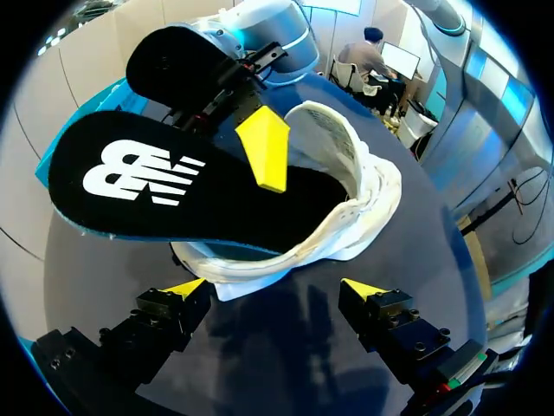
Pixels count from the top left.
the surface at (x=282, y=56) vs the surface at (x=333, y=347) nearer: surface at (x=282, y=56)
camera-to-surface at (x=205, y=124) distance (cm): 12.5
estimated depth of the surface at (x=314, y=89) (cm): 45.1
